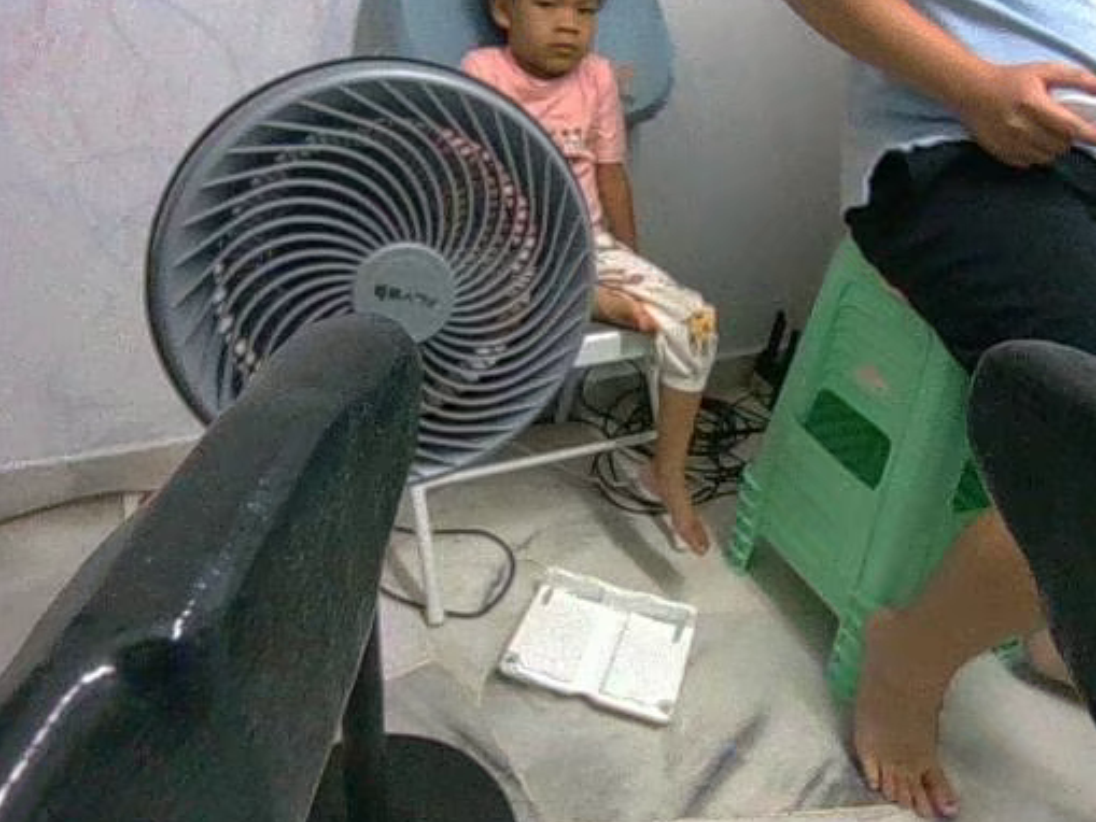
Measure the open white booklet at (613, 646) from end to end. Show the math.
Real size ~ 22.4 cm
Edge pixels: (521, 616), (685, 670)
Size in pixels = sqrt((685 - 521)**2 + (670 - 616)**2) = 173 px
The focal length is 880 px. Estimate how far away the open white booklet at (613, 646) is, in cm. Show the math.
Depth = focal length * real size / size in pixels = 880 * 22.4 / 173 = 113.9 cm
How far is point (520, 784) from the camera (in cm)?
96.8
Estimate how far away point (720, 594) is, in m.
1.28
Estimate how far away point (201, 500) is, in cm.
6.3
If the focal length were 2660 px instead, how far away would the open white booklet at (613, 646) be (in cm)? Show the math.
Depth = focal length * real size / size in pixels = 2660 * 22.4 / 173 = 344.4 cm
